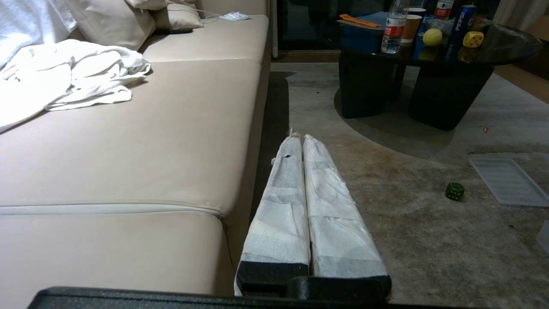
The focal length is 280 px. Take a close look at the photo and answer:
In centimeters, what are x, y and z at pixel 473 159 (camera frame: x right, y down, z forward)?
(87.3, -0.1, 120.8)

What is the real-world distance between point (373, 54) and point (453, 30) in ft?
1.557

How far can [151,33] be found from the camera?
128.2cm

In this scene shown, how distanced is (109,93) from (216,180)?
0.487 meters

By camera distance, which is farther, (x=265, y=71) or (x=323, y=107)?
(x=323, y=107)

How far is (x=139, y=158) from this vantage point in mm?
543

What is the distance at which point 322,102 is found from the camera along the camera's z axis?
1676 millimetres

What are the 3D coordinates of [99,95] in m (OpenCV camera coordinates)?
(-0.473, -0.175, 0.752)

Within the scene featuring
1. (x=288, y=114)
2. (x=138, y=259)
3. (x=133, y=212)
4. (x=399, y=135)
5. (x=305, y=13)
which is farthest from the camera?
(x=305, y=13)

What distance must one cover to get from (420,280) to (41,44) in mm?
1361

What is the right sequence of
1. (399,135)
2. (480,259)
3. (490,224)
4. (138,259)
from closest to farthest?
(138,259)
(480,259)
(490,224)
(399,135)

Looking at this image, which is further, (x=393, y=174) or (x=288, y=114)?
(x=288, y=114)

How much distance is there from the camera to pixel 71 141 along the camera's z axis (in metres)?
0.595

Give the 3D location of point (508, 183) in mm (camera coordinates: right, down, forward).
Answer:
(915, 93, 1078)

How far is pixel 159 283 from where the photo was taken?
34.6cm

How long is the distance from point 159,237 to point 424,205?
3.064 ft

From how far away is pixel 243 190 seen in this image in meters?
0.533

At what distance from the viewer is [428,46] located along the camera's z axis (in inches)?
42.81

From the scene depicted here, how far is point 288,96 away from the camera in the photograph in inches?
68.94

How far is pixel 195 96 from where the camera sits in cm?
74.9

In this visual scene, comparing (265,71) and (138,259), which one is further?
(265,71)

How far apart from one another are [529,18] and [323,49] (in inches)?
59.88

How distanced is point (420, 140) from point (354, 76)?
17.45 inches
